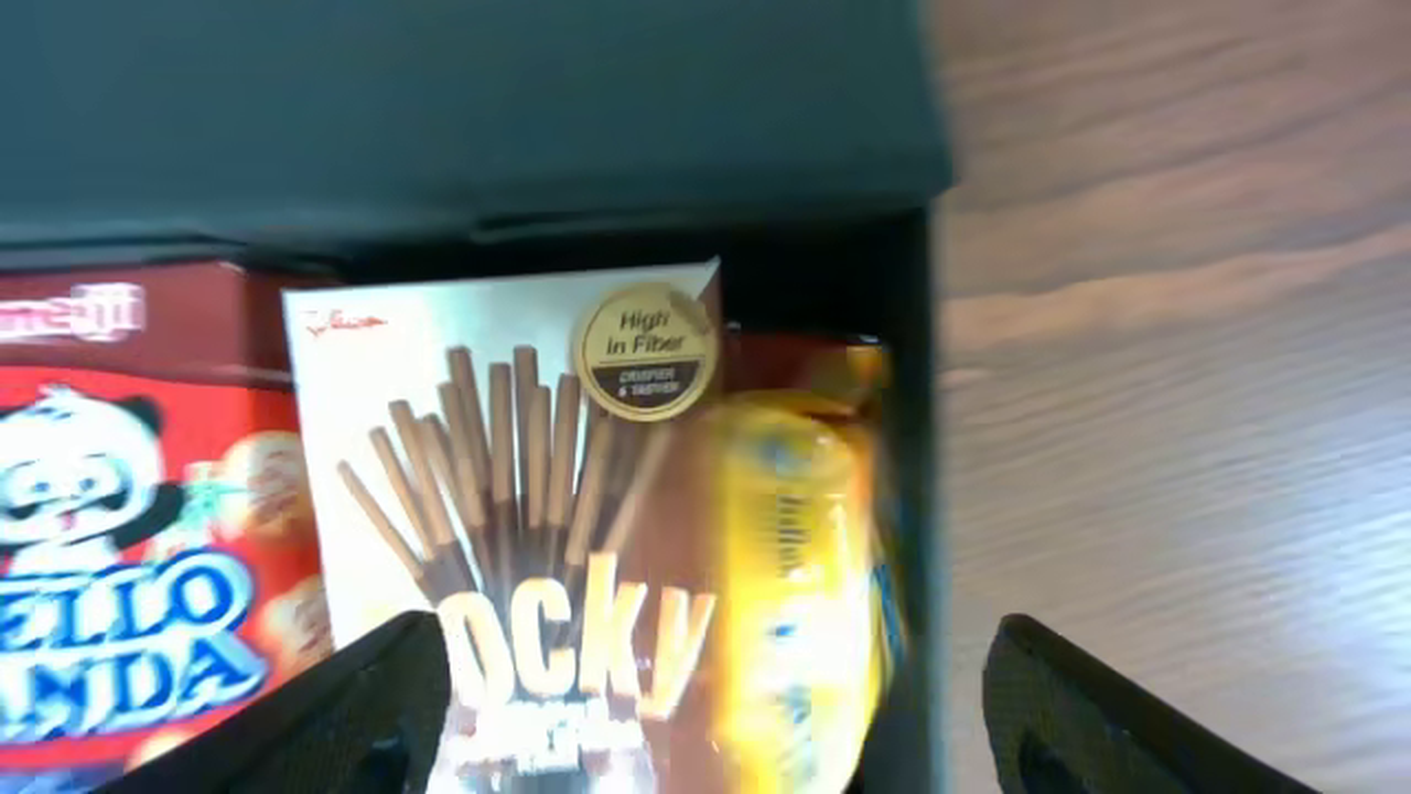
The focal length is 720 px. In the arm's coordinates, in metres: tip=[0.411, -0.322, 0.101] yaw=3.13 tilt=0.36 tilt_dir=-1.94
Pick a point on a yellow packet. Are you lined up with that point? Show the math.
Yellow packet: at (805, 550)
Where the gripper would land: (680, 560)
Offset right in the picture ≈ 0.023 m
Offset up in the picture ≈ 0.001 m
Picture right, in the arm's axes = (cos(yaw), sin(yaw)) = (cos(3.13), sin(3.13)) = (-1.000, 0.012)
Picture up, in the arm's axes = (-sin(yaw), cos(yaw)) = (-0.012, -1.000)
Move = offset right · picture right + offset up · picture up = 0.023 · (-1.000, 0.012) + 0.001 · (-0.012, -1.000) = (-0.023, -0.001) m
New position = tip + move = (0.411, -0.322) + (-0.023, -0.001) = (0.388, -0.323) m
Length of the move = √((-0.023)² + (-0.001)²) = 0.023 m
Lined up (within 0.02 m)? 0.023 ≥ 0.02, so no
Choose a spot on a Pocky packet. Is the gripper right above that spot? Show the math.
Pocky packet: at (530, 550)
Where the gripper would land: (680, 560)
Offset right in the picture ≈ -0.026 m
Offset up in the picture ≈ 0.002 m
Picture right, in the arm's axes = (cos(yaw), sin(yaw)) = (cos(3.13), sin(3.13)) = (-1.000, 0.012)
Picture up, in the arm's axes = (-sin(yaw), cos(yaw)) = (-0.012, -1.000)
Move = offset right · picture right + offset up · picture up = -0.026 · (-1.000, 0.012) + 0.002 · (-0.012, -1.000) = (0.026, -0.002) m
New position = tip + move = (0.411, -0.322) + (0.026, -0.002) = (0.437, -0.324) m
Length of the move = √(0.026² + (-0.002)²) = 0.026 m
Lined up (within 0.02 m)? 0.026 ≥ 0.02, so no
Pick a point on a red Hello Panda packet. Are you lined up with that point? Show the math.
Red Hello Panda packet: at (133, 550)
Where the gripper would land: (680, 560)
Offset right in the picture ≈ -0.093 m
Offset up in the picture ≈ 0.003 m
Picture right, in the arm's axes = (cos(yaw), sin(yaw)) = (cos(3.13), sin(3.13)) = (-1.000, 0.012)
Picture up, in the arm's axes = (-sin(yaw), cos(yaw)) = (-0.012, -1.000)
Move = offset right · picture right + offset up · picture up = -0.093 · (-1.000, 0.012) + 0.003 · (-0.012, -1.000) = (0.093, -0.004) m
New position = tip + move = (0.411, -0.322) + (0.093, -0.004) = (0.504, -0.326) m
Length of the move = √(0.093² + (-0.004)²) = 0.093 m
Lined up (within 0.02 m)? 0.093 ≥ 0.02, so no
